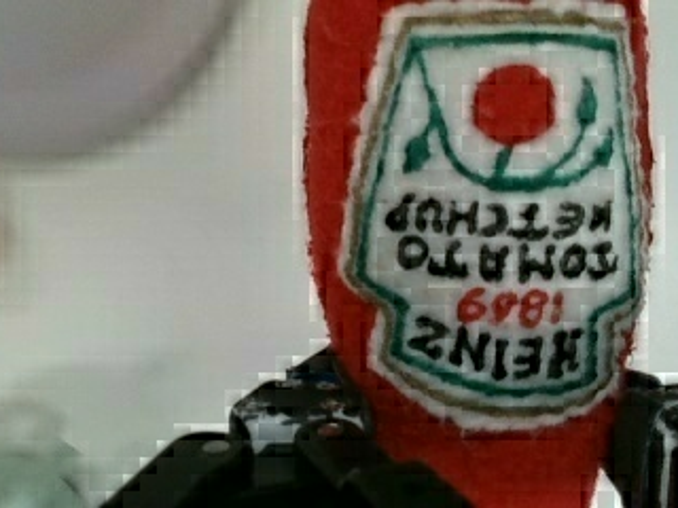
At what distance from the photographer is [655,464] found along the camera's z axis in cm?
12.1

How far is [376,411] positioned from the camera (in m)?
0.129

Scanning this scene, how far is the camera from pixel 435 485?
3.39 inches

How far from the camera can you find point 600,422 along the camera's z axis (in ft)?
0.441

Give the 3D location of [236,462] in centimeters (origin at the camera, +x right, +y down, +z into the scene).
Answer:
(-1.6, 3.2, 10.0)

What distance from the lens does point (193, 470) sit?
0.097 meters

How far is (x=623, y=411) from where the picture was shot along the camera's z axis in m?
0.132

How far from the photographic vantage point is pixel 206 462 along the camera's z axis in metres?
0.099

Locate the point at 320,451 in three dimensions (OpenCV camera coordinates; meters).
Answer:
(-0.003, 0.031, 0.103)

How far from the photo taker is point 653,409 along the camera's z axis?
125 millimetres

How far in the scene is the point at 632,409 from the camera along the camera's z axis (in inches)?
5.13
